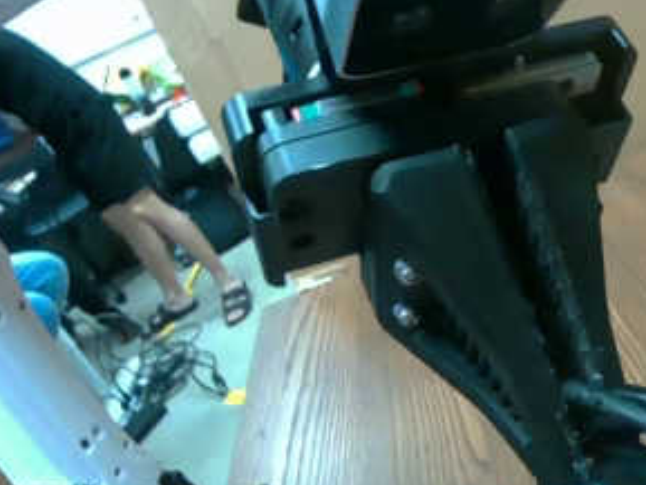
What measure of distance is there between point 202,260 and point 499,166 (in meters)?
3.054

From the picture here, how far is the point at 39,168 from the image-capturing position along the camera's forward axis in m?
3.199

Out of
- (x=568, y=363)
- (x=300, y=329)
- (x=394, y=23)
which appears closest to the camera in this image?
(x=394, y=23)

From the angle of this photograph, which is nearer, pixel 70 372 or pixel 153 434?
pixel 70 372

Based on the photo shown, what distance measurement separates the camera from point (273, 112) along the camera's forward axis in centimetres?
16.3

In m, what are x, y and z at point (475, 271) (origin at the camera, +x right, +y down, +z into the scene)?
(0.031, 0.006, 0.146)

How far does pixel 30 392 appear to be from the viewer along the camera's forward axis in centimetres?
42.6

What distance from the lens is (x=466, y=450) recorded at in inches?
24.31

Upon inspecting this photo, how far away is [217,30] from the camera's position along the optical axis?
0.918m

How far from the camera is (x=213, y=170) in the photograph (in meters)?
3.536

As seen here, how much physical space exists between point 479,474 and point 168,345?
8.760 ft

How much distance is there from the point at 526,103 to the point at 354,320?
2.491ft

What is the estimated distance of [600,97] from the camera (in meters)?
0.179

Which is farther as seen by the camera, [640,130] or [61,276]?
[61,276]

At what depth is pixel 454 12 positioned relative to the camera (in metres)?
0.122

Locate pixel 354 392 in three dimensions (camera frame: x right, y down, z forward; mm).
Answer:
(35, 159, 774)

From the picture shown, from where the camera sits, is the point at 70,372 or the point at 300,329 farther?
the point at 300,329

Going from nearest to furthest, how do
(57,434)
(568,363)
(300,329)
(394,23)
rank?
1. (394,23)
2. (568,363)
3. (57,434)
4. (300,329)

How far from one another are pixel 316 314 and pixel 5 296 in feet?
1.904

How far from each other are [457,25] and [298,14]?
83 millimetres

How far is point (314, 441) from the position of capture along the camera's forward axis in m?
0.735

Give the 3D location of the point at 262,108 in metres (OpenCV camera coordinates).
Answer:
(-0.012, -0.029, 0.164)
